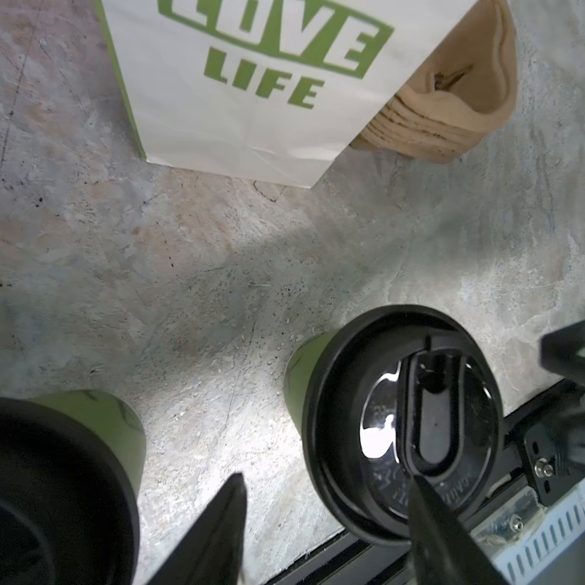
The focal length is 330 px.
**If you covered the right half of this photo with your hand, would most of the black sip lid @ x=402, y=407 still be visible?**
no

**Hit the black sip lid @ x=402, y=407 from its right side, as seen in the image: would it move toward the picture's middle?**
yes

